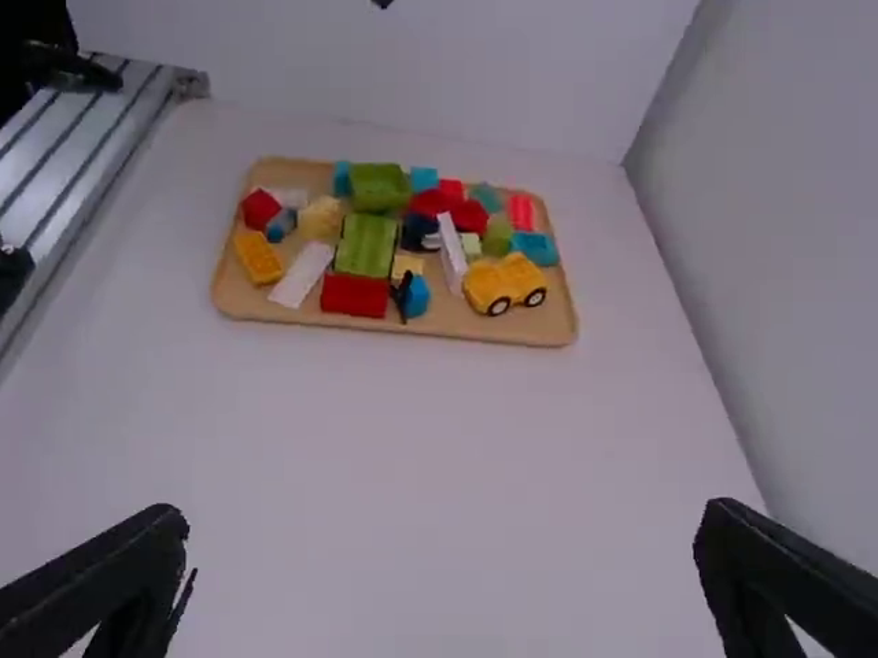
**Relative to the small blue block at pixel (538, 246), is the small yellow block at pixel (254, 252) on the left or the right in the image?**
Left

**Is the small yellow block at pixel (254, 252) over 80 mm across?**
No

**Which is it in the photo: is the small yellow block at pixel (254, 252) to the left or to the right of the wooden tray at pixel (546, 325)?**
Left

